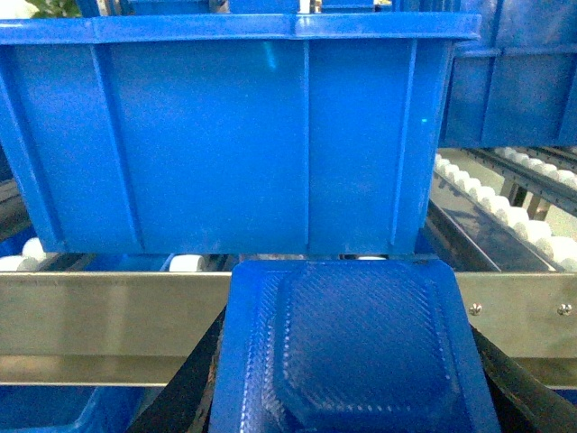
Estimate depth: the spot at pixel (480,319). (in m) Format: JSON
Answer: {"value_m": 0.239}
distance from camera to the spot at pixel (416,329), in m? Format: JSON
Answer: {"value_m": 0.068}
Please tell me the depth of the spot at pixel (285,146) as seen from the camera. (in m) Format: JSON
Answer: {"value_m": 0.251}
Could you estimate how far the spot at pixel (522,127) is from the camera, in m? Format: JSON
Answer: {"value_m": 0.656}
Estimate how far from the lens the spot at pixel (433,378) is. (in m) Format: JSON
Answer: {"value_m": 0.063}
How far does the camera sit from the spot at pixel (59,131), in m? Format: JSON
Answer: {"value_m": 0.254}
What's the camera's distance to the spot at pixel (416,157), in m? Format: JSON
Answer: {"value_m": 0.255}
